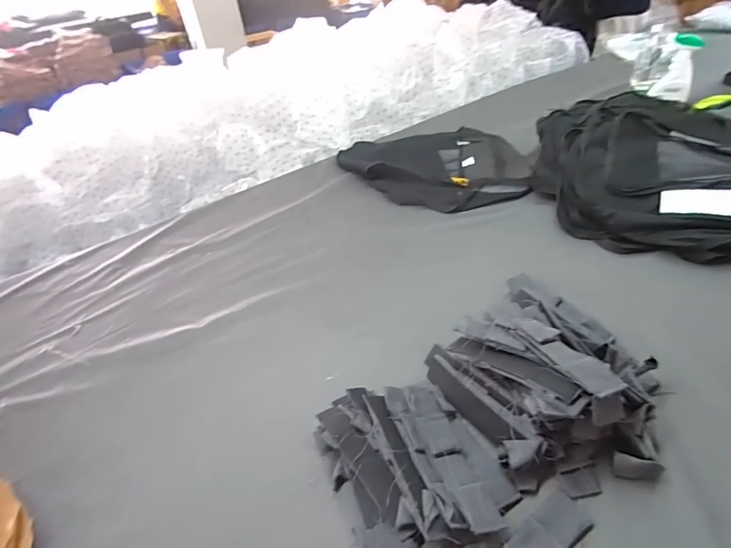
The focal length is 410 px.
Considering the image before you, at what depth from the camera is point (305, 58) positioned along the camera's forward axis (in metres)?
2.134

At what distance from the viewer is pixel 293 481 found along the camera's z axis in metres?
0.558

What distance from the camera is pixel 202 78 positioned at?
203.7 cm

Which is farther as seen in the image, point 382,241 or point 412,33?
point 412,33

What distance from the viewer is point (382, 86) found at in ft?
5.056

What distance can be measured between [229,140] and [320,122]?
34.2cm

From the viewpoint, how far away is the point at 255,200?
116.6cm

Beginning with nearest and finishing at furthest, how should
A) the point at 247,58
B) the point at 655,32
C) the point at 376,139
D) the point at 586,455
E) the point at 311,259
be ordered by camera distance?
1. the point at 586,455
2. the point at 311,259
3. the point at 376,139
4. the point at 655,32
5. the point at 247,58

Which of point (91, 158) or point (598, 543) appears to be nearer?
point (598, 543)

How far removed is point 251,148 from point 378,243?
749 mm

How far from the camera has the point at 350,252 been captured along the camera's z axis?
0.960 meters

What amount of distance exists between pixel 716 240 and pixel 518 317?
0.482 m

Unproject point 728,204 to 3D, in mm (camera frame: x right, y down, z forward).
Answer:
(722, -137, 824)

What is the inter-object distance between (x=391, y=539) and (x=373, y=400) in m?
0.169

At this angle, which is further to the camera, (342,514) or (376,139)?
(376,139)

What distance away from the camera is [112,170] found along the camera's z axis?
180.8 centimetres

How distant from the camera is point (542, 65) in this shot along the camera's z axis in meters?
1.971

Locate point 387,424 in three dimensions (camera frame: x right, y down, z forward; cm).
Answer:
(3.0, 20.2, 55.6)

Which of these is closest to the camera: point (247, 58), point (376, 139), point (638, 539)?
point (638, 539)

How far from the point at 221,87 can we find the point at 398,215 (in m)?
1.544

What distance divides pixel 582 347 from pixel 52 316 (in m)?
1.037

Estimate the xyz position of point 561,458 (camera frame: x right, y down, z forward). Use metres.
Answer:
(0.249, 0.233, 0.525)

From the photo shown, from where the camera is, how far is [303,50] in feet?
6.941
